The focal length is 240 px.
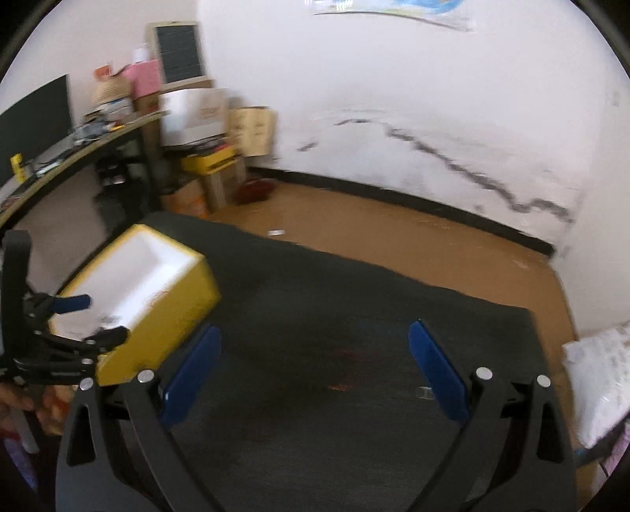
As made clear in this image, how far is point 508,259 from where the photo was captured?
117.6cm

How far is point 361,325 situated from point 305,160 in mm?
1446

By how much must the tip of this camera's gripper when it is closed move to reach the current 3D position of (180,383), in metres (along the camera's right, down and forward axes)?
(-0.050, 0.008, -0.061)

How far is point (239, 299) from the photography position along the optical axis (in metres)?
0.432

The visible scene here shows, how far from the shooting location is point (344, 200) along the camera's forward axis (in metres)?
1.571

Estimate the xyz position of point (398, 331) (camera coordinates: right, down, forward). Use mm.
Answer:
(140, 127, 386)

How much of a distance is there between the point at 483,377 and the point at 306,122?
1.635 metres

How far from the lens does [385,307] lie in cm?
42.4

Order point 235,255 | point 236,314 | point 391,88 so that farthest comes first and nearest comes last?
point 391,88, point 235,255, point 236,314

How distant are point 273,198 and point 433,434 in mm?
1566

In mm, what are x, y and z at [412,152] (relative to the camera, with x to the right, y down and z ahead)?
(582, -639, 1285)

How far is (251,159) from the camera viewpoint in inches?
68.60

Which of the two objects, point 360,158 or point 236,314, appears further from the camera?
point 360,158

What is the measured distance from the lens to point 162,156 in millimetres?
1149

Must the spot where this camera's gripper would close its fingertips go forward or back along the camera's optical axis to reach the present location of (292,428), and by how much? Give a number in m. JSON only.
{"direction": "forward", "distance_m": 0.140}

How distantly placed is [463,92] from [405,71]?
0.346 metres

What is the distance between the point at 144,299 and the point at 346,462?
48.2cm

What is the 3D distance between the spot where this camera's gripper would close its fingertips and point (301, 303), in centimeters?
30.5

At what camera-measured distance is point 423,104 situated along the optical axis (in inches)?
42.00

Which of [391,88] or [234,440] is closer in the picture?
[234,440]

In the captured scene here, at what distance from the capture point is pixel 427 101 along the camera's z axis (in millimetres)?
1047

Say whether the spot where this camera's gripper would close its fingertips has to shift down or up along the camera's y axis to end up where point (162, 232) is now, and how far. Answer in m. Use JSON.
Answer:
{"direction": "up", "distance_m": 0.111}

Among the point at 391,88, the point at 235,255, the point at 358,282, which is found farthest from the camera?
the point at 391,88

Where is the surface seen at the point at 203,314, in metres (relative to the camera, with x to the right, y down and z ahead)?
(-0.209, 0.104, 0.404)

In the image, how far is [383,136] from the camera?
50.97 inches

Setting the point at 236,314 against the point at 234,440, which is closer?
the point at 234,440

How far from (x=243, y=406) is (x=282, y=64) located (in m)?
1.703
